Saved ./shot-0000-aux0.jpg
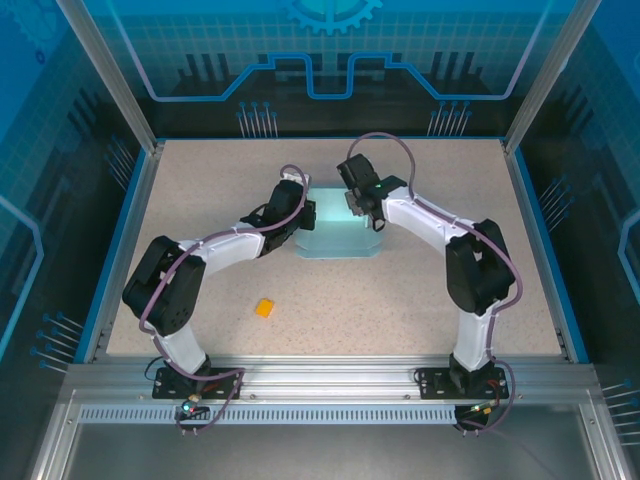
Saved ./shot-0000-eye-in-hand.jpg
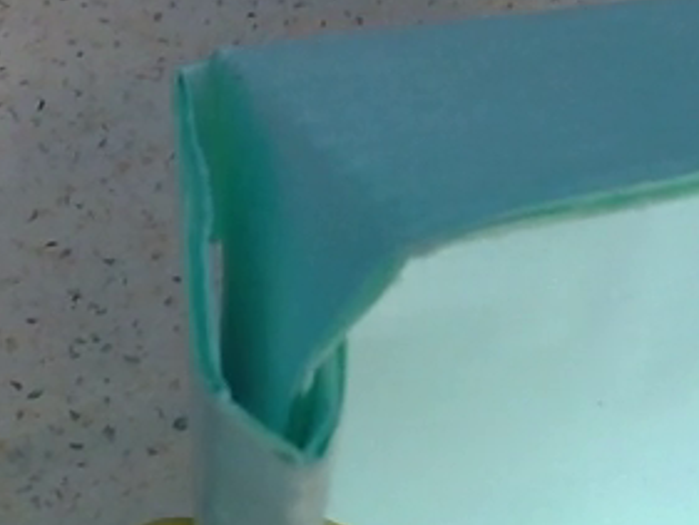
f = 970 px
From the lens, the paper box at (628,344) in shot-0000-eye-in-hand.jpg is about 0.156 meters away.
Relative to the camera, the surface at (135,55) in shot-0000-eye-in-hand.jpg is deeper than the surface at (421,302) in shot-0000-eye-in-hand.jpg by 0.109 meters.
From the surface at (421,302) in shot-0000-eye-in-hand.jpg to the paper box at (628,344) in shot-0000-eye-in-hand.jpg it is 0.040 meters.
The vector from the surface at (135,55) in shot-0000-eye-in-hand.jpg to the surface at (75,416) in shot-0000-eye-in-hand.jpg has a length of 0.095 meters.
